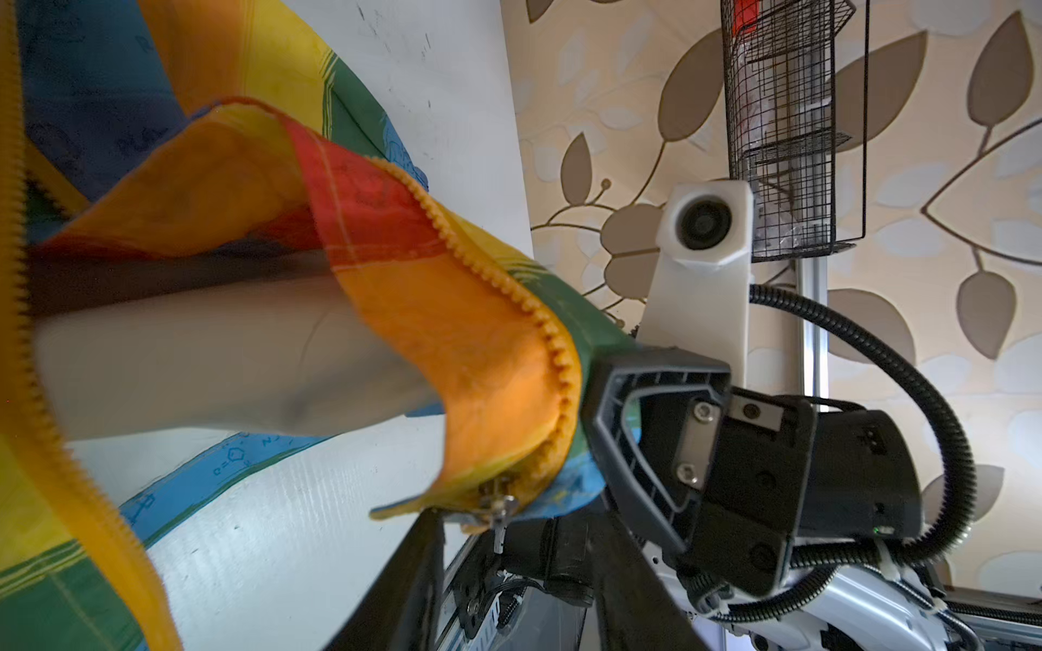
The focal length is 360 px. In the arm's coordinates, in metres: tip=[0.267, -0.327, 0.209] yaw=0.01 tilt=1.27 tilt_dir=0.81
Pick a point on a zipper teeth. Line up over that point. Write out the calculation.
Zipper teeth: at (533, 473)
Going straight down, the gripper lands at: (138, 496)
Error right in the picture ≈ -0.013 m (as if seen from straight overhead; perspective puts the point's pixel right of the landing spot)
Error up in the picture ≈ 0.015 m
Picture right, in the arm's axes = (cos(yaw), sin(yaw)) = (cos(0.01), sin(0.01)) = (1.000, 0.010)
Picture up, in the arm's axes = (-sin(yaw), cos(yaw)) = (-0.010, 1.000)
Move = error right × picture right + error up × picture up = -0.013 × (1.000, 0.010) + 0.015 × (-0.010, 1.000) = (-0.013, 0.015) m
New position = tip + move = (0.267, -0.327) + (-0.013, 0.015) = (0.254, -0.312) m
Distance to move = √((-0.013)² + 0.015²) = 0.01985 m
Lined up before the move (within 0.02 m)? 0.01985 < 0.02, so yes
